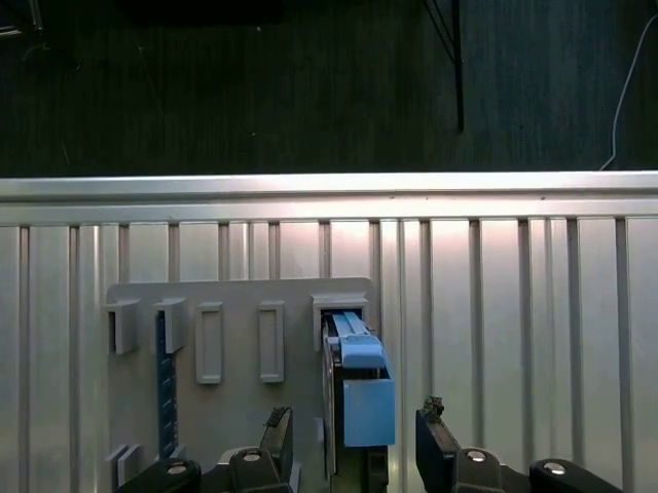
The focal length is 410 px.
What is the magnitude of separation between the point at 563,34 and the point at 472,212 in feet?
3.926

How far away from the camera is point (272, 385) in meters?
0.309

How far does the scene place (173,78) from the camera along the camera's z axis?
1.127m

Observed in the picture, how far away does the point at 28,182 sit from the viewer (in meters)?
0.317

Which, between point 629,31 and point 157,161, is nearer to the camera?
point 157,161

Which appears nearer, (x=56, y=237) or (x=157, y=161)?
(x=56, y=237)

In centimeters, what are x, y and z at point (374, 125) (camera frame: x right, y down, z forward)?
(12.7, -35.0, 113.4)

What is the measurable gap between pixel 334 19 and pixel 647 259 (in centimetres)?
108.2

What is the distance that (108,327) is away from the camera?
286mm

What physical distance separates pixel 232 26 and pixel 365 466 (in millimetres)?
1241

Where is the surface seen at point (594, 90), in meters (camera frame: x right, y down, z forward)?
(0.775, -0.468, 1.173)

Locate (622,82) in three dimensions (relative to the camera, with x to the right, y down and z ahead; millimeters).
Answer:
(861, -494, 1179)

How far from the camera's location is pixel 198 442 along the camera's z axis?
1.015 feet

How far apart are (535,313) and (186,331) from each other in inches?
10.74

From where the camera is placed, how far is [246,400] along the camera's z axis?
0.309 meters

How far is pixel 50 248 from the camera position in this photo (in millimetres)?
316

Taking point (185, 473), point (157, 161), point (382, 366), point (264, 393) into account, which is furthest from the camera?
point (157, 161)

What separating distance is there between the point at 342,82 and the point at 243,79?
0.916 feet

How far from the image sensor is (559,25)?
1181 mm

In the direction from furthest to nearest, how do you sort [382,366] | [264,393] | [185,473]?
[264,393] → [382,366] → [185,473]

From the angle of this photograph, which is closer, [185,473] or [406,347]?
[185,473]

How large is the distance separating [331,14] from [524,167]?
69.9cm

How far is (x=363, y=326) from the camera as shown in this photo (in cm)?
22.0
